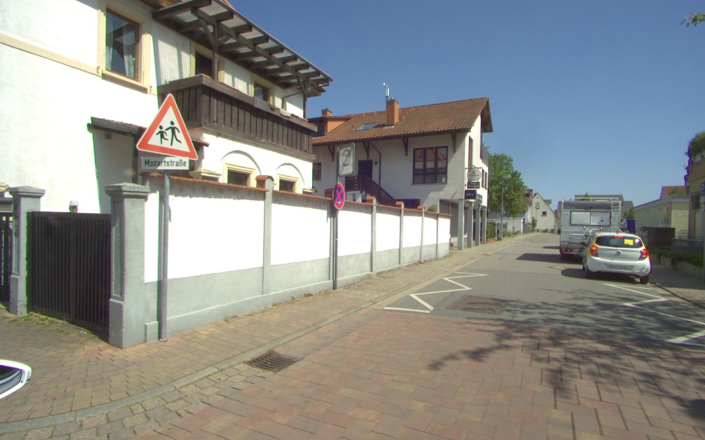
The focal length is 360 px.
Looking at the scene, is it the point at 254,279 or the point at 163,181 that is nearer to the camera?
the point at 254,279

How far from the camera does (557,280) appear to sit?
442 inches

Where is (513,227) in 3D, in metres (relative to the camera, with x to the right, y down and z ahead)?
(29.97, 1.41, 67.37)

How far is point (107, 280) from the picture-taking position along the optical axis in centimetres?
468

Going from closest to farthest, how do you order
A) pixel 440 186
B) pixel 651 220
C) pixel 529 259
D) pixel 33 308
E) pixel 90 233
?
pixel 90 233
pixel 33 308
pixel 529 259
pixel 440 186
pixel 651 220

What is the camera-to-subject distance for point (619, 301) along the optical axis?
8159mm

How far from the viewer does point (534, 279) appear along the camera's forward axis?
1125cm

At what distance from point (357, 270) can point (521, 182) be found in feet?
154

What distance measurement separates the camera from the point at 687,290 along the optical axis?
32.3 ft

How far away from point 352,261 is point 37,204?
6.33 metres

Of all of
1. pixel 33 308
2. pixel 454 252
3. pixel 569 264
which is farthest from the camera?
pixel 454 252

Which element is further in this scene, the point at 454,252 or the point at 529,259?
the point at 454,252

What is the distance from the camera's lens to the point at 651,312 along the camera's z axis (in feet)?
23.0

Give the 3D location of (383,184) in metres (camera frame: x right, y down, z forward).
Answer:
(2.08, -2.27, 24.26)

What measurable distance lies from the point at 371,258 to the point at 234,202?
5410mm

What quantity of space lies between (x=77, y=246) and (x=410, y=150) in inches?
802

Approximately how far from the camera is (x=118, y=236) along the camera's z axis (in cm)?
433

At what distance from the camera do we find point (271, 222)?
652cm

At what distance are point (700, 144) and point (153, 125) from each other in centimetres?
2631

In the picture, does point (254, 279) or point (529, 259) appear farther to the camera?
point (529, 259)

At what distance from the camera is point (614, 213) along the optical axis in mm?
15431

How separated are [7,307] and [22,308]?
747 millimetres

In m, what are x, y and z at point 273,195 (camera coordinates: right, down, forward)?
(-1.43, -0.44, 6.63)
